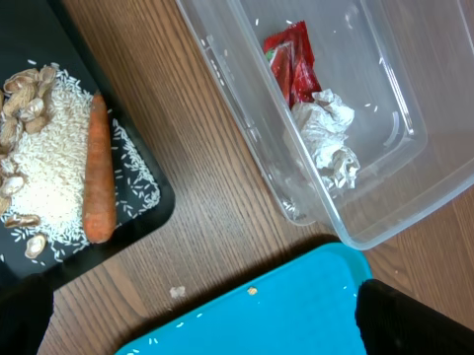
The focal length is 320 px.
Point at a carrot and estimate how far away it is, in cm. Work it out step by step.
Position in the image: (100, 210)
Edge pixels: (99, 95), (99, 242)
Span in pixels = 242 - 95 = 147 px
Real span ≈ 12.4 cm
Distance = focal length * real span / span in pixels = 320 * 12.4 / 147 = 27.0 cm
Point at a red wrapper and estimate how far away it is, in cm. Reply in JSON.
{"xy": [286, 45], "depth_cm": 29.0}
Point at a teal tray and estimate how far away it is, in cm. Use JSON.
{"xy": [290, 319], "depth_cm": 35.3}
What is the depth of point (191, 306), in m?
0.327
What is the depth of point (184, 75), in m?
0.298
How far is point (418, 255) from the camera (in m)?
0.386
